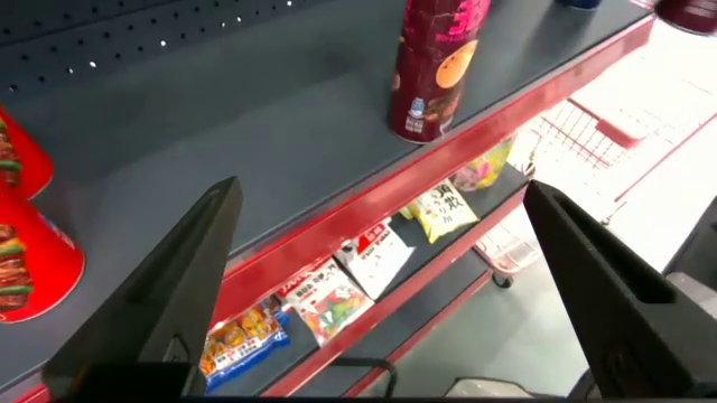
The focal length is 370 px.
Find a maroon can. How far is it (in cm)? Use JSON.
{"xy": [433, 67], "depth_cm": 30.7}
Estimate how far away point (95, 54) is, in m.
0.391
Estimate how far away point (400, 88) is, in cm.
33.9
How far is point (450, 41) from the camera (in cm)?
29.0
